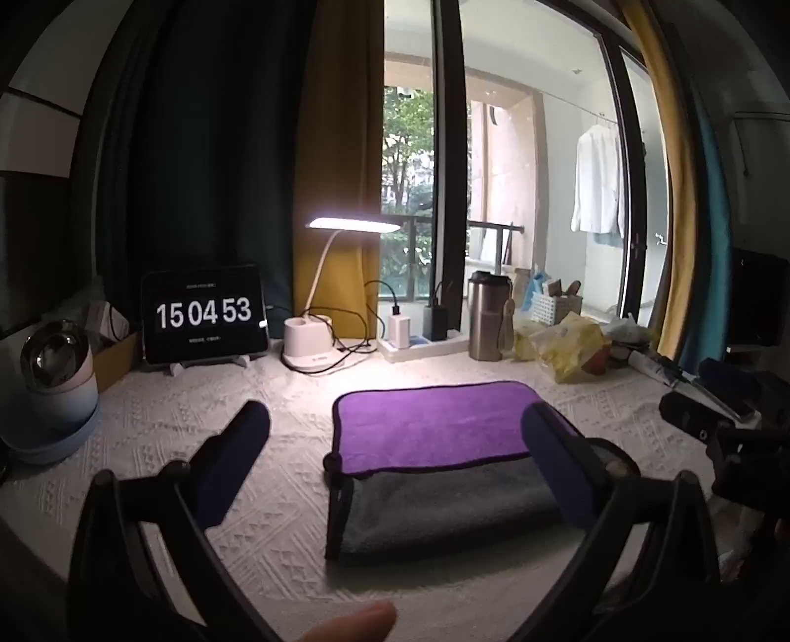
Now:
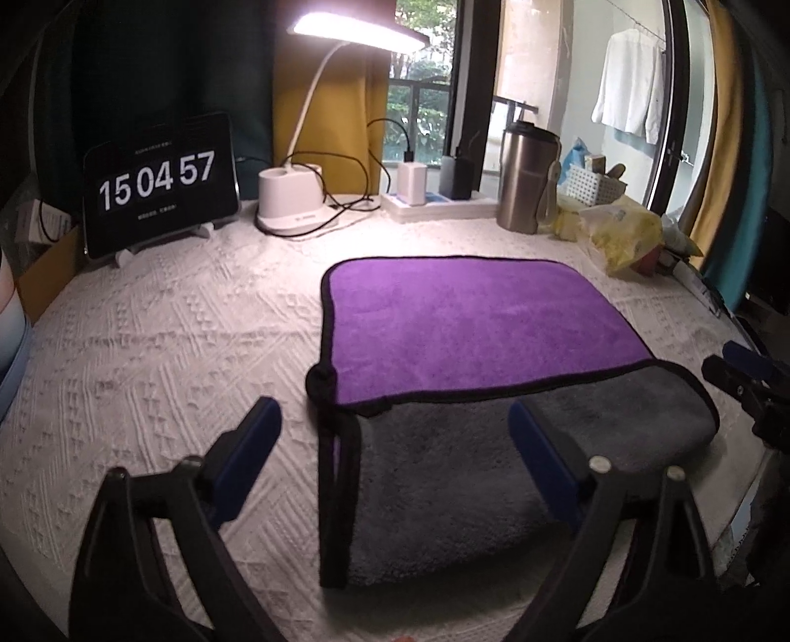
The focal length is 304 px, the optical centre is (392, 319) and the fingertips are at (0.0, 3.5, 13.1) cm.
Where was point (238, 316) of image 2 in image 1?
[277, 425]
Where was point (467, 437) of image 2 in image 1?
[416, 490]
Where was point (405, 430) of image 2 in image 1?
[379, 484]
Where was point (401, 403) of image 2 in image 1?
[379, 472]
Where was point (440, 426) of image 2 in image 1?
[401, 484]
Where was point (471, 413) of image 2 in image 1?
[421, 479]
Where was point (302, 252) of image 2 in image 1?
[319, 385]
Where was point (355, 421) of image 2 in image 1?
[351, 480]
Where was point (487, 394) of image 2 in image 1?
[435, 469]
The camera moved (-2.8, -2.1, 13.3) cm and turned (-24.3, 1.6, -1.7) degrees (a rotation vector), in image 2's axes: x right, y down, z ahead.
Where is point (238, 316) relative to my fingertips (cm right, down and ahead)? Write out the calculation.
Same point in image 1: (277, 425)
Lens distortion: small
Corrected for the turn = (277, 425) rotated by (24.3, -1.6, 1.7) degrees = (272, 289)
Parallax in x = 272 - 238 = 34 px
Pixels from centre = 272 - 392 = -120 px
Depth = (focal length × move right - pixels from centre × move ahead) / parallax = (304 × (-2.8) - (-120) × 13.3) / 34 = (-851.2 - (-1596)) / 34 = 744.8 / 34 = 21.9 cm
Right of the camera ≈ -12.2 cm
Down from the camera ≈ -0.3 cm
From the fingertips = (right, down, depth) - fingertips = (-12.2, -0.3, 21.9) - (0.0, 3.5, 13.1) = (-12.2, -3.8, 8.8) cm
Between the fingers? no
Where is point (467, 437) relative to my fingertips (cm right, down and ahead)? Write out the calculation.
Same point in image 1: (416, 490)
Lens distortion: too large to triangulate
Depth ≈ 15.0 cm
Right of the camera ≈ 4.0 cm
Down from the camera ≈ 6.3 cm
From the fingertips = (right, down, depth) - fingertips = (4.0, 6.3, 15.0) - (0.0, 3.5, 13.1) = (4.0, 2.8, 1.9) cm
Between the fingers? no
